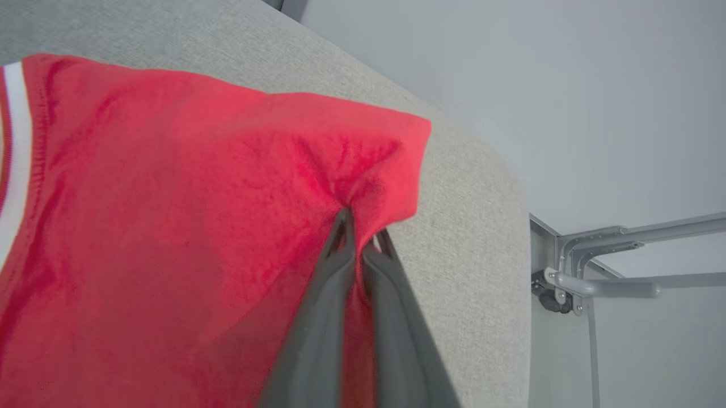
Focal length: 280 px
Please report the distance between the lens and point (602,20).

Maybe 15.3 in.

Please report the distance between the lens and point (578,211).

Maybe 28.4 in.

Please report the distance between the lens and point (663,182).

Maybe 22.1 in.

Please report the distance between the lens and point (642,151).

Maybe 21.3 in.

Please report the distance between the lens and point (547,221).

Maybe 30.7 in.

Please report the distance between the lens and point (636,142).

Maybe 21.0 in.

